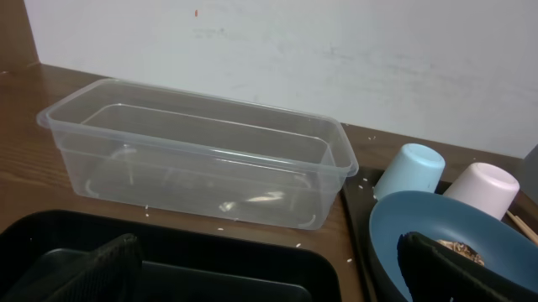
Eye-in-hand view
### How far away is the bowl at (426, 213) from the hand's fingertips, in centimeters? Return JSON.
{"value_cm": 31.7}

